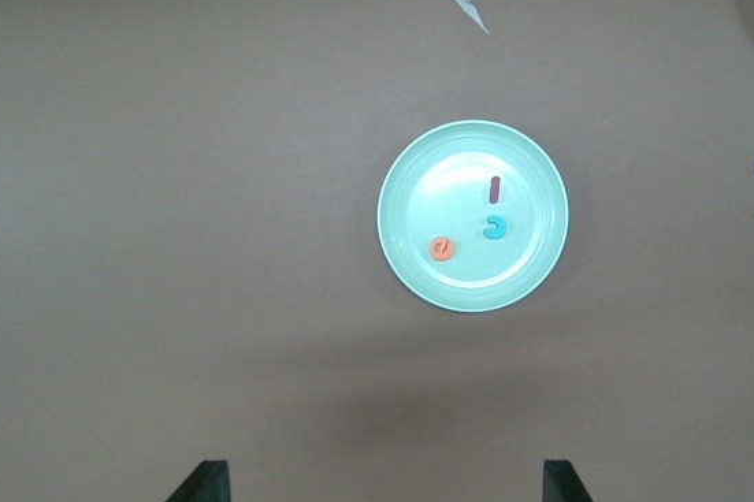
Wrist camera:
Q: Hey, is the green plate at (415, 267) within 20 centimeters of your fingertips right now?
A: no
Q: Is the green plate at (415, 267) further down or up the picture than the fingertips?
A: up
